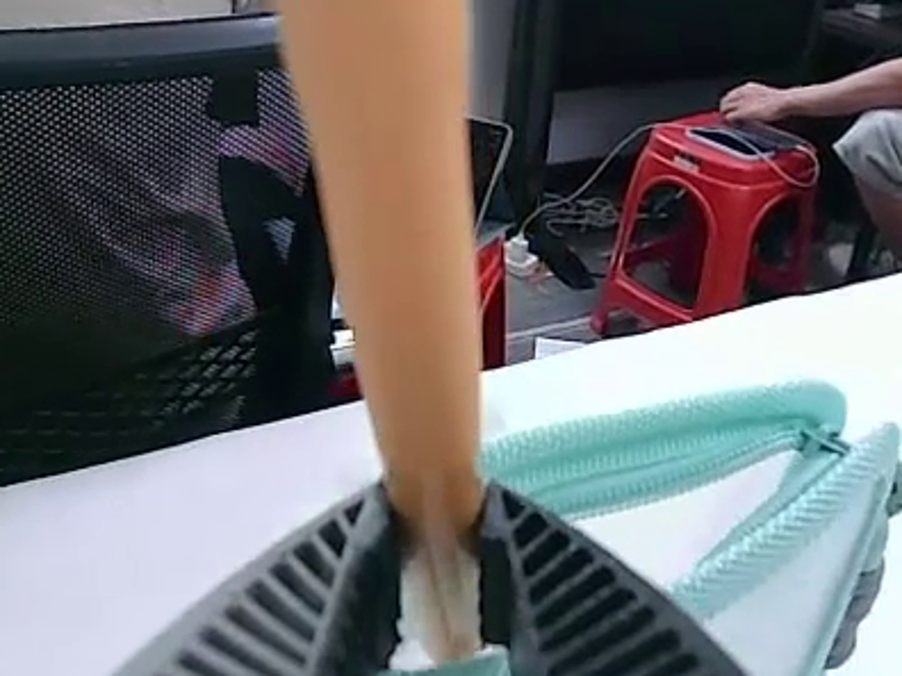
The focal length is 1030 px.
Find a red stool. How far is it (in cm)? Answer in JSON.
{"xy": [739, 185], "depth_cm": 213.7}
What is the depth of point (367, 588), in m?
0.111
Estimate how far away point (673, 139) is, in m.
2.276
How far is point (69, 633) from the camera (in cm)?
40.7
